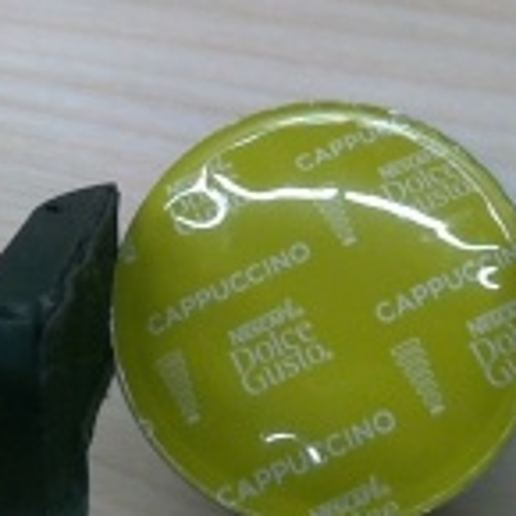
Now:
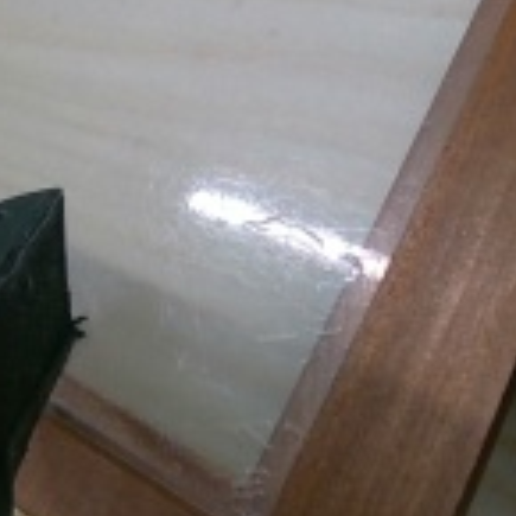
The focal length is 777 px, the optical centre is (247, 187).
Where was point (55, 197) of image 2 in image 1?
on the gripper
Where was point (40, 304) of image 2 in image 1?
on the gripper
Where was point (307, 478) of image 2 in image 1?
out of view
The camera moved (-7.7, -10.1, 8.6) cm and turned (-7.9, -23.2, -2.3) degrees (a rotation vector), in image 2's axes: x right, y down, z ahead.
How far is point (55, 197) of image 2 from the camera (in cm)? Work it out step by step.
Same point in image 1: it moves with the camera, so can't triangulate
Estimated depth ≈ 9.4 cm
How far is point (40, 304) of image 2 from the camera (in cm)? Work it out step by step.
Same point in image 1: it moves with the camera, so can't triangulate
Estimated depth ≈ 8.5 cm
